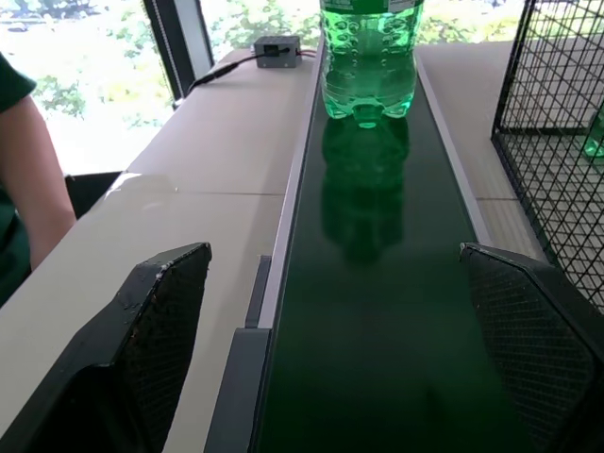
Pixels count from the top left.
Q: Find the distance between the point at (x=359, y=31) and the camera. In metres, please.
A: Roughly 0.228 m from the viewpoint.
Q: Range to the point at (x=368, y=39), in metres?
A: About 0.229 m.
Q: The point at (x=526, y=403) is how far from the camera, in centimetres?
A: Looks like 7.1 cm.
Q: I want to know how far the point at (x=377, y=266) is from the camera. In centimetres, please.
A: Estimated at 16.1 cm.
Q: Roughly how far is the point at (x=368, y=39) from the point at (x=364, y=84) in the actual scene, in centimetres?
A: The distance is about 2.8 cm.
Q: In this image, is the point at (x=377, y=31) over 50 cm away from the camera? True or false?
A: False.
